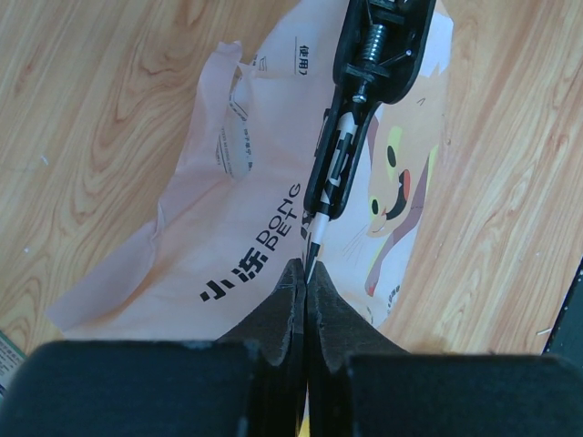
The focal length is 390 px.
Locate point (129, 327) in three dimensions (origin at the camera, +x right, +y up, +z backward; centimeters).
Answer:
(-6.4, -4.3, -15.7)

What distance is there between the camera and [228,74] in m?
0.207

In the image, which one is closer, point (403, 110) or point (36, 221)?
point (403, 110)

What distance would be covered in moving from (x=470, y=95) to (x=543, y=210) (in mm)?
111

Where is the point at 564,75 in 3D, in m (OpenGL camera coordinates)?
(0.221, 0.116, -0.306)

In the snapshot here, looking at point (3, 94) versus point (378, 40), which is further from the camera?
point (3, 94)

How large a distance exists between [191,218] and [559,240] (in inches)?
11.53

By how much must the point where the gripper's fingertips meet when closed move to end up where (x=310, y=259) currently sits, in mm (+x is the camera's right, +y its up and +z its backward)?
(0, 6, 26)

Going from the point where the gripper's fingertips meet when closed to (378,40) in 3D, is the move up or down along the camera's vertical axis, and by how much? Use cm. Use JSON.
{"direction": "up", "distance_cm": 6.8}

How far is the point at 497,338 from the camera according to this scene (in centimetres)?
30.8

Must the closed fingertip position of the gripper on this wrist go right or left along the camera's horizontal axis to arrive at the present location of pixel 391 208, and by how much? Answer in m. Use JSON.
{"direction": "right", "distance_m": 0.045}

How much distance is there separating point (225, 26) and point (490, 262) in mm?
271

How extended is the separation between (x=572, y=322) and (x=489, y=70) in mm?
216

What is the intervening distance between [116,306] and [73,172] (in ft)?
0.513

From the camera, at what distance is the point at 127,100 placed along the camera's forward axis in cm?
28.4

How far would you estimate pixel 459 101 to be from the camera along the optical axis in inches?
11.85

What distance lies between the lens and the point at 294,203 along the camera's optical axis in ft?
0.562

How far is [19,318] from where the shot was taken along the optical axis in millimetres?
283

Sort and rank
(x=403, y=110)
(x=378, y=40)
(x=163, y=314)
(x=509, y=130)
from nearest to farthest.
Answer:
1. (x=378, y=40)
2. (x=163, y=314)
3. (x=403, y=110)
4. (x=509, y=130)

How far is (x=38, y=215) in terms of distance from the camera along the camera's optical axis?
282mm

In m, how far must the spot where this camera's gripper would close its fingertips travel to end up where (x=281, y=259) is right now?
0.015

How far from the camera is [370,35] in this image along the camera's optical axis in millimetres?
107

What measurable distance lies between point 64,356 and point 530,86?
362mm

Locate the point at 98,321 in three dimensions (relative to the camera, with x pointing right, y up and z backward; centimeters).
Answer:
(-7.9, -4.2, -16.3)

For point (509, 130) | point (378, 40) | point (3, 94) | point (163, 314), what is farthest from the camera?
point (509, 130)

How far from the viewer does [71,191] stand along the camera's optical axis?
0.283 m

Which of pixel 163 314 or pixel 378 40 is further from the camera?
pixel 163 314
